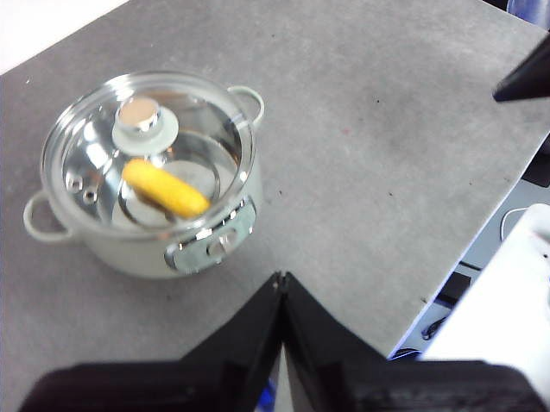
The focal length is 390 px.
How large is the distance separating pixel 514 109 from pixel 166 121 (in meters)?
0.588

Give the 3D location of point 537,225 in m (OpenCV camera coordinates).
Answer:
(0.380, 0.028, 0.564)

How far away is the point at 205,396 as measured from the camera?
52 mm

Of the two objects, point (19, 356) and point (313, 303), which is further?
point (19, 356)

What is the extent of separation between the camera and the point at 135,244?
412 mm

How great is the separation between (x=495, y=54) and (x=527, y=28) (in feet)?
0.386

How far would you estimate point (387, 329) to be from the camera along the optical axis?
0.496 meters

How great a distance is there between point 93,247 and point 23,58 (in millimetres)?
482

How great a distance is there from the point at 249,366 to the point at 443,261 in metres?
0.524

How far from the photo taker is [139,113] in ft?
1.337

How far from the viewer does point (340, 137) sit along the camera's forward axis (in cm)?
64.3

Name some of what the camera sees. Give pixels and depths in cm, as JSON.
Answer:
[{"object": "pot", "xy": [129, 253], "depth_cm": 43.8}, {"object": "grey table", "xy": [387, 171], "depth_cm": 61.2}]

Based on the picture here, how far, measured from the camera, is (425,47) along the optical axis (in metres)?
0.744

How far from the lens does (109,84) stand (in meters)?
0.492

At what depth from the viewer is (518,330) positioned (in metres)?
0.488

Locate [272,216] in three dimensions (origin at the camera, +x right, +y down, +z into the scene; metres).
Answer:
(-0.004, 0.016, 0.574)

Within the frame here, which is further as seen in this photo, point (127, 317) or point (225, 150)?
point (225, 150)

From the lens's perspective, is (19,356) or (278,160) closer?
(19,356)
